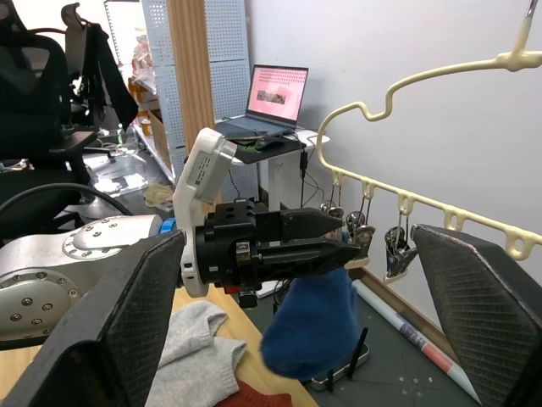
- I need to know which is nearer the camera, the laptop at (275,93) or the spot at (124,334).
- The spot at (124,334).
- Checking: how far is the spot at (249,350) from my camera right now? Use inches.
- 16.0 in.
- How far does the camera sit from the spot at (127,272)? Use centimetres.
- 7.3 cm.
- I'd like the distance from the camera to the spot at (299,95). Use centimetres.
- 128.3 cm.
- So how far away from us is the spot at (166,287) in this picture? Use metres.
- 0.089 m.
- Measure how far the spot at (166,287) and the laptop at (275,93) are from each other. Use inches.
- 54.0 in.
